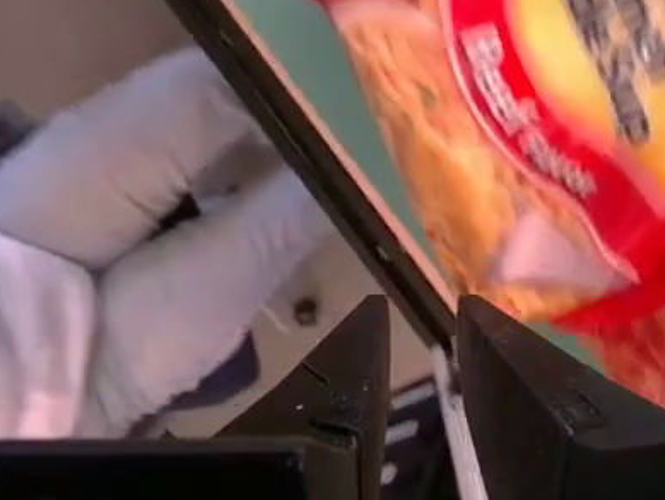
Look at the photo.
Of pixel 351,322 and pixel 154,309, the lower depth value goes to pixel 351,322.
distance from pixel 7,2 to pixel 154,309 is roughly 98.6 cm
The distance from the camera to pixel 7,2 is 121.6 cm.
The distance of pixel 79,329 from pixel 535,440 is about 57.4 cm.
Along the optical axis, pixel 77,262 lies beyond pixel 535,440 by 53.1 cm.
